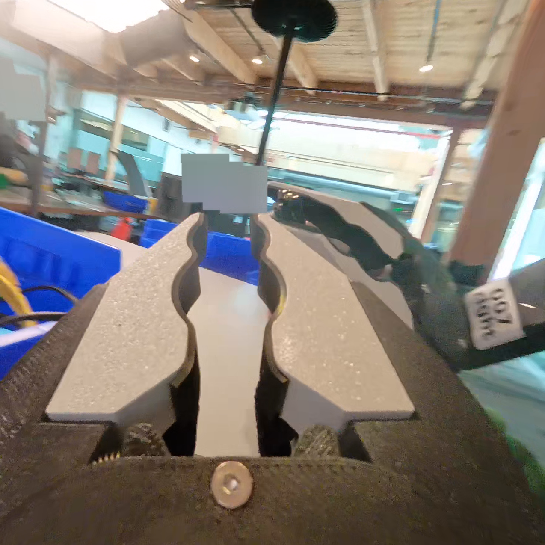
Prompt: What's the depth of the ridged black disc @ (294, 12) in this frame? (in meters) Leave out the unit.
Response: 1.49

Prompt: What's the range from the camera to the thin black rod @ (276, 90)? (in meters) Leave out the unit.
Response: 1.59

Prompt: What distance separates the blue bin @ (20, 241) from the camera? (in meters) Leave out the unit.
Response: 0.31

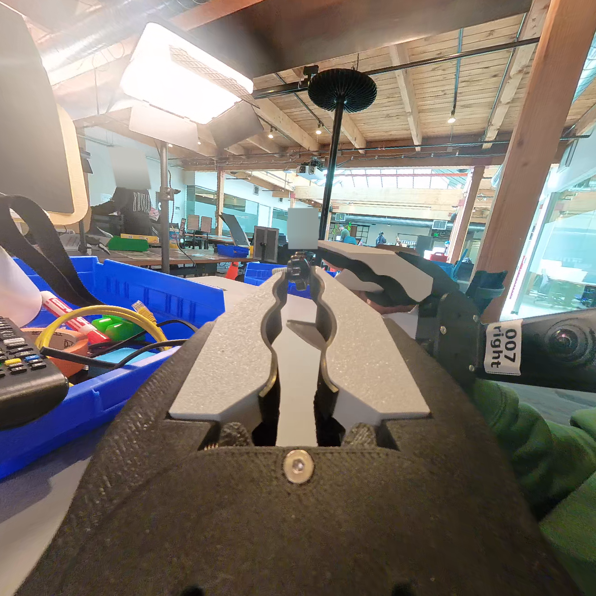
Prompt: What's the depth of the blue bin @ (145, 290) in this frame? (in meters) Leave out the unit.
Response: 0.36

Prompt: What's the range from the camera to the green sleeve @ (532, 467)? (in meters) Leave out the unit.
Response: 0.22

Prompt: What distance separates pixel (576, 580) from the camera? (in meters) Leave out the unit.
Response: 0.15

